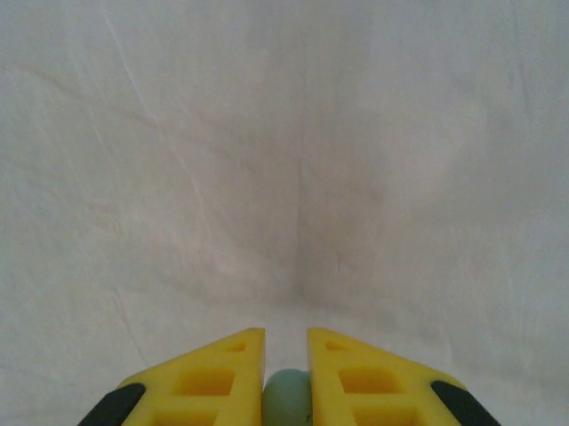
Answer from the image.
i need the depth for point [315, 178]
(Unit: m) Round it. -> I'd say 0.09 meters.
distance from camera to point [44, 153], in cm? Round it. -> Its depth is about 10 centimeters.
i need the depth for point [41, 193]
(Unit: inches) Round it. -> It's 4 inches away.
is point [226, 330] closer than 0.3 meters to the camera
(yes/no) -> Yes.
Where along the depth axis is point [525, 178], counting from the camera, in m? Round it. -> Somewhere near 0.09 meters.
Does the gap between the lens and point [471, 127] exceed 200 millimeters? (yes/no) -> No.
